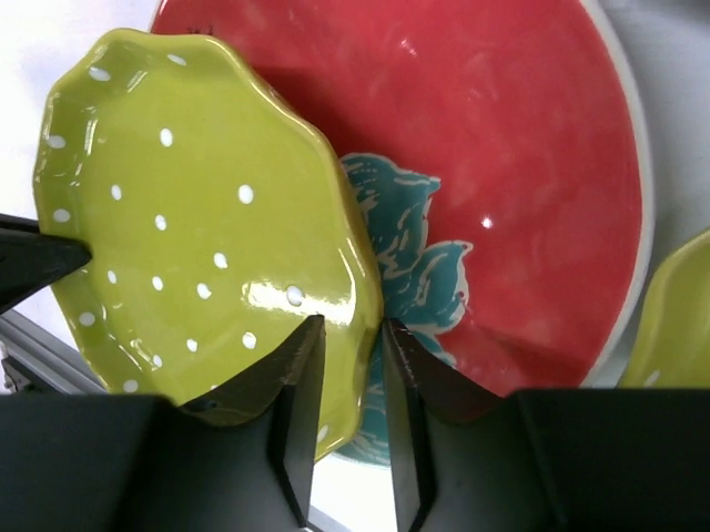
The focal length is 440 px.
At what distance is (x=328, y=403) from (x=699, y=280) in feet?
0.401

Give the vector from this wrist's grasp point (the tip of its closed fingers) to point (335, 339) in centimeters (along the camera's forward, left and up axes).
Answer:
(1.6, 0.6, -0.8)

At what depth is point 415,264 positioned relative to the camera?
0.526 feet

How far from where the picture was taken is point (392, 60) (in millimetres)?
140

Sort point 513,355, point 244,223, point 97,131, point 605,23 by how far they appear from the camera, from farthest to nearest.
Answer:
point 97,131
point 244,223
point 513,355
point 605,23

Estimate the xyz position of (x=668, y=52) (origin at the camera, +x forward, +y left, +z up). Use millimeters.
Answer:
(109, -80, 54)

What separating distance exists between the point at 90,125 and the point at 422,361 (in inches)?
7.52

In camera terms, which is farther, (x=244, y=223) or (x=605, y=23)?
(x=244, y=223)

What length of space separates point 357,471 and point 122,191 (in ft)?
0.598

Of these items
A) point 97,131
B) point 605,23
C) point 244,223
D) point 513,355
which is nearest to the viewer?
point 605,23

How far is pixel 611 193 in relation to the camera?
0.389 ft

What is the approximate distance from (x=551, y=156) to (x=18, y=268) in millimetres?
234

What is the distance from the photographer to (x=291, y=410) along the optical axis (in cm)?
7.6

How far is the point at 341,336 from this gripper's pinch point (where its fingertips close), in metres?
0.016

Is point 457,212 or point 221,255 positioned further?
point 221,255

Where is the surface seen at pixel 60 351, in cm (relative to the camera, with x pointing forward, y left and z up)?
(43.7, 29.4, -8.9)

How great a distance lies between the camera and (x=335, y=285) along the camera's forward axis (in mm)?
161

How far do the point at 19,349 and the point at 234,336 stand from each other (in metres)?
0.470

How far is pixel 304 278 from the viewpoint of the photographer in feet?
0.549

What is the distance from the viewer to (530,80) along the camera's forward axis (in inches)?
4.79

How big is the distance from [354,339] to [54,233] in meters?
0.167

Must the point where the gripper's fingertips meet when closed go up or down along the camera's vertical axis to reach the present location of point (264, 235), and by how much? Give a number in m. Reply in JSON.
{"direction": "up", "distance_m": 0.032}

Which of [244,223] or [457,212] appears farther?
[244,223]

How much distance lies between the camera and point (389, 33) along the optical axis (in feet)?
0.450

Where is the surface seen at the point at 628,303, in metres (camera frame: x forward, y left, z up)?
(0.125, -0.080, -0.011)

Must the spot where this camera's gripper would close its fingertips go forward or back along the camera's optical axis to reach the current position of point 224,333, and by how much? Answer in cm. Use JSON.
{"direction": "forward", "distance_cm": 4.7}

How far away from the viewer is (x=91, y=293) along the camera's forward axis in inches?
9.15
